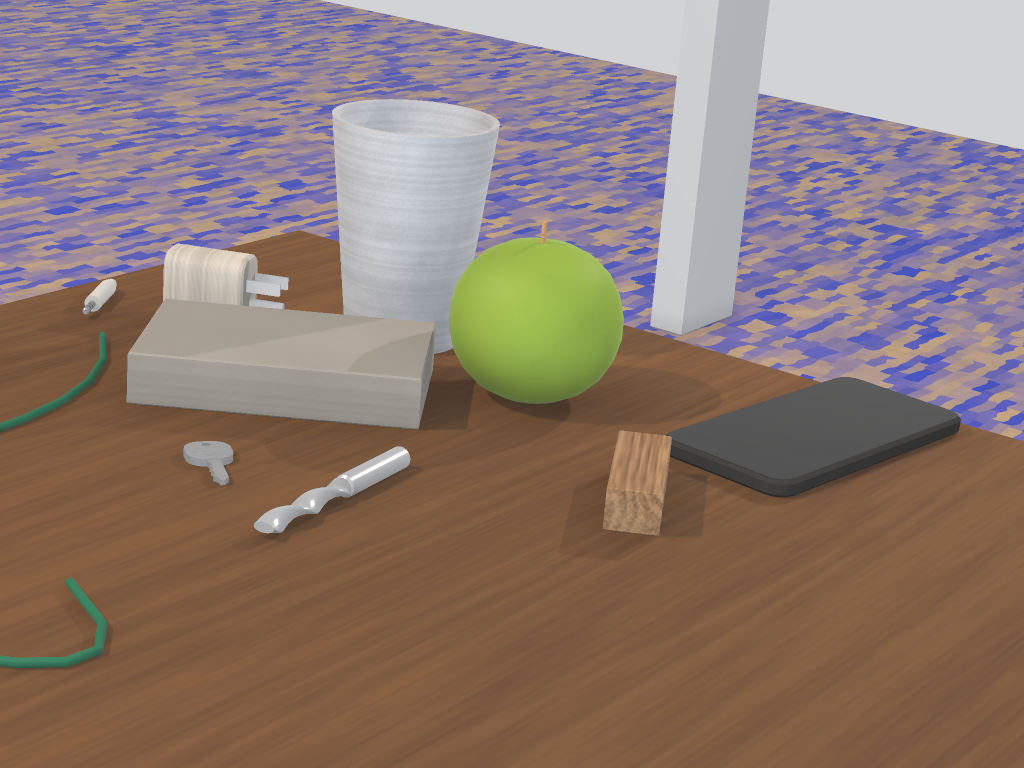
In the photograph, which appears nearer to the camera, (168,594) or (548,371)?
(168,594)

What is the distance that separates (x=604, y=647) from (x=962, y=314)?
339.3 centimetres

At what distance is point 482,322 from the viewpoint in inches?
38.42

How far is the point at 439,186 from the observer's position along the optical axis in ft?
3.37

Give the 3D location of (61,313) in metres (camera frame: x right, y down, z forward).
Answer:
(-0.230, -0.036, 1.082)

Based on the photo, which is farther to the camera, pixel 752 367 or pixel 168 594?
pixel 752 367

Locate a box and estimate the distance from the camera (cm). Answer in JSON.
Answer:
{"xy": [283, 364], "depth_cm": 96.0}

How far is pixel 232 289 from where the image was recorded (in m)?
1.07

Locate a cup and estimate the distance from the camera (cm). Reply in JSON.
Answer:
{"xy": [409, 205], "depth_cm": 102.8}

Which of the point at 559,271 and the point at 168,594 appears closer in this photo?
the point at 168,594

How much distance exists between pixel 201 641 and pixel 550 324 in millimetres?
279

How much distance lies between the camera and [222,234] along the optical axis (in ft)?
13.66

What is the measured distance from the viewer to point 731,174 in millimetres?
3774

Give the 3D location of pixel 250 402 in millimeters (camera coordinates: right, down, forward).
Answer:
(-119, 8, 964)

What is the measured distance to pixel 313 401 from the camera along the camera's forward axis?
0.96 meters

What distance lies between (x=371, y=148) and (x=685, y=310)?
9.091ft

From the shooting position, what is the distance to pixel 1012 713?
74.8 centimetres

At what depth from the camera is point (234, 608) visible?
0.78 meters

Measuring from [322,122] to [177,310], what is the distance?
419.7cm
